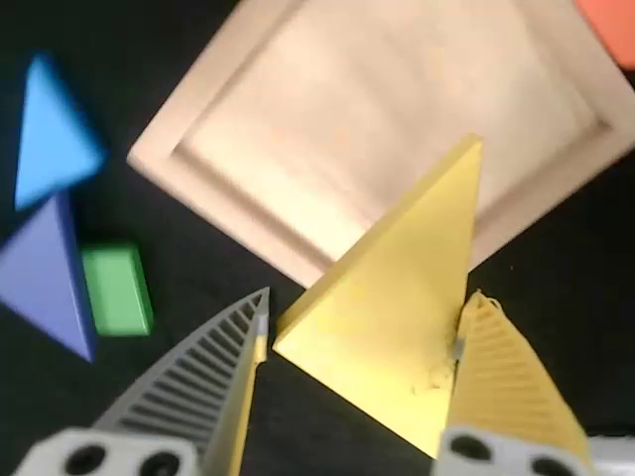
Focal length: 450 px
Operator: How far from the camera would you say point (281, 232) is?
Robot: 163 millimeters
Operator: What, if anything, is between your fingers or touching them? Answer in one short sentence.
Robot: A yellow triangular block is between my fingers.
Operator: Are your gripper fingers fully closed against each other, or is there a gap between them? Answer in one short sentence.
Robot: My gripper is partly open, with a gap between the fingers.
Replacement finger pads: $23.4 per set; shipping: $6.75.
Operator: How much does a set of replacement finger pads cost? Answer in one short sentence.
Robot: A set of replacement finger pads costs $23.4.
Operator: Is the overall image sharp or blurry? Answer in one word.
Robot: Blurry
Operator: Need depth of the yellow triangle at (407, 248) from the camera.
Robot: 107 millimeters
Operator: Please tell me the depth of point (139, 332) as seen from the camera.
Robot: 177 millimeters
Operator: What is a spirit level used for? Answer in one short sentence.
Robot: A spirit level is used to check whether a surface is perfectly horizontal or vertical.
